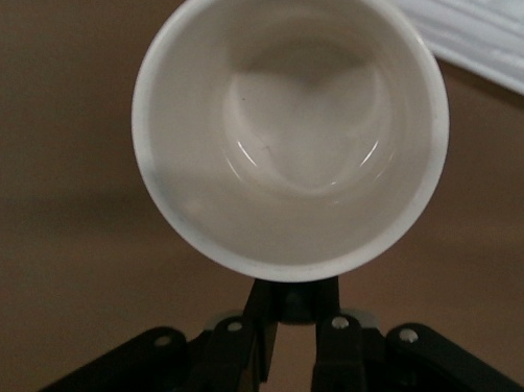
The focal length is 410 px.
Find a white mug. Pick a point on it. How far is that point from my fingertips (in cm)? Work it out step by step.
Where the fingertips would meet: pixel (297, 290), depth ≈ 16.4 cm
White mug: pixel (290, 116), depth ≈ 19.5 cm
Forward = object depth - fingertip depth = 19.5 - 16.4 = 3.1 cm
Right of the fingertips ≈ -0.5 cm
Down from the fingertips ≈ -7.3 cm
Total distance = √(forward² + right² + down²) = √(3.1² + (-0.5)² + (-7.3)²) = 7.9 cm
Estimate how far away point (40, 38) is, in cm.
28.6
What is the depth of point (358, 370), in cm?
9.0
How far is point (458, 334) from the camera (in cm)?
28.6
